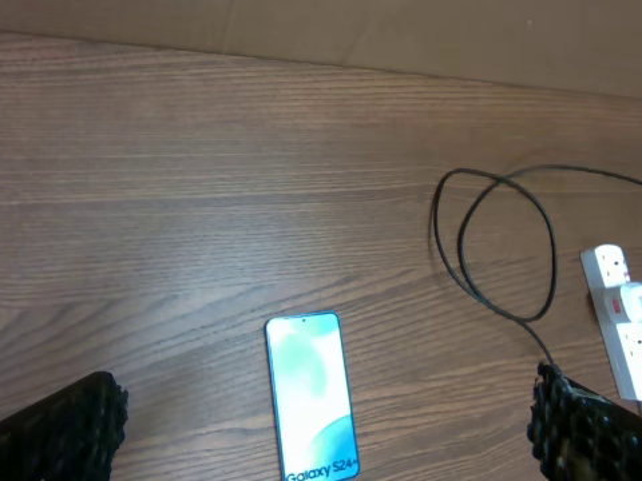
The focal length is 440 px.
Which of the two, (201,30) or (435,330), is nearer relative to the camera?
(201,30)

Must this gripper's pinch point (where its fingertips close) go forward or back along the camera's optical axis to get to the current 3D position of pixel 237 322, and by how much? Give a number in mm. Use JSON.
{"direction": "forward", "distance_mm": 320}

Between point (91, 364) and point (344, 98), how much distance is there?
0.386 m

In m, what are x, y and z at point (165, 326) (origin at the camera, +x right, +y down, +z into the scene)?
(-0.139, 0.077, 0.392)

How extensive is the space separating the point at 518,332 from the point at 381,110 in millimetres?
324

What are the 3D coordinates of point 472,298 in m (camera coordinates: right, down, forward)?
(0.183, 0.070, 0.520)

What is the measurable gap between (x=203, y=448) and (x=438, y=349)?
10.38 inches

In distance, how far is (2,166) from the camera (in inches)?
14.85

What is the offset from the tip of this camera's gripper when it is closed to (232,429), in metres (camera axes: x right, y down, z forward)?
(-0.081, 0.136, 0.296)

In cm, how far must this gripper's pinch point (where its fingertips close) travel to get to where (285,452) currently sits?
34.4

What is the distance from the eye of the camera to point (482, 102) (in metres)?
0.607

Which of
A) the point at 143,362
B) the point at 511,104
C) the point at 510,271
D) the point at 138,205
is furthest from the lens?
the point at 511,104

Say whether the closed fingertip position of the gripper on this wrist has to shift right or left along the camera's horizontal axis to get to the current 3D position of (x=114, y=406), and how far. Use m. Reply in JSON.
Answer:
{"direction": "left", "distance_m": 0.047}

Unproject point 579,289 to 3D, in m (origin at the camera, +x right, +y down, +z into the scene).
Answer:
(0.359, 0.068, 0.589)

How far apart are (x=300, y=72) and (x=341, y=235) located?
199 mm

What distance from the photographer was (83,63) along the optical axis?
423 millimetres

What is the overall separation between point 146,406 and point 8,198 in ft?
0.697

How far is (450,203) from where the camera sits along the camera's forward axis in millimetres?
542

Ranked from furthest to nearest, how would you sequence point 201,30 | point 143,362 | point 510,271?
point 510,271 > point 201,30 > point 143,362

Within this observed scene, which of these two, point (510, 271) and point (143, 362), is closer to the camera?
point (143, 362)

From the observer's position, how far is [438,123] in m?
0.567

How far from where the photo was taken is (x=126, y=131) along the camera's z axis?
42.2 centimetres

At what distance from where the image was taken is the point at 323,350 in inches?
16.92

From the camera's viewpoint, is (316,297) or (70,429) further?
(316,297)

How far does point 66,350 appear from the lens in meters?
0.361

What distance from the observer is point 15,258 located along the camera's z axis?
1.196ft

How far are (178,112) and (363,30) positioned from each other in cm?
22.0
